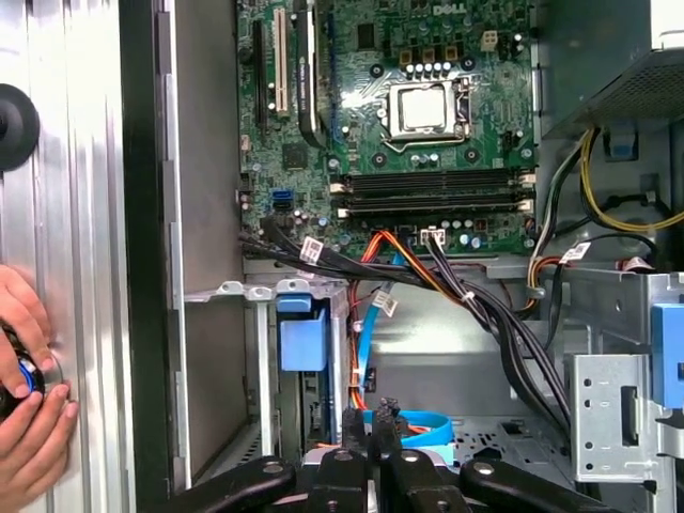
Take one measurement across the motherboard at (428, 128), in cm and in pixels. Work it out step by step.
Physical size ≈ 24.3 cm
Opposite edges: (241, 128), (533, 128)
Apparent size = 533 − 241 = 292 px
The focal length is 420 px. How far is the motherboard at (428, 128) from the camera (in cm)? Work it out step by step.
Distance = focal length × physical size ÷ apparent size = 420 × 24.3 ÷ 292 = 35.0 cm
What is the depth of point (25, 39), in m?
0.41
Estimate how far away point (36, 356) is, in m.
0.38
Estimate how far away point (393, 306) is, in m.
0.31
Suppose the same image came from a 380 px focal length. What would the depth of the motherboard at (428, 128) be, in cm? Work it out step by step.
Distance = focal length × physical size ÷ apparent size = 380 × 24.3 ÷ 292 = 31.6 cm
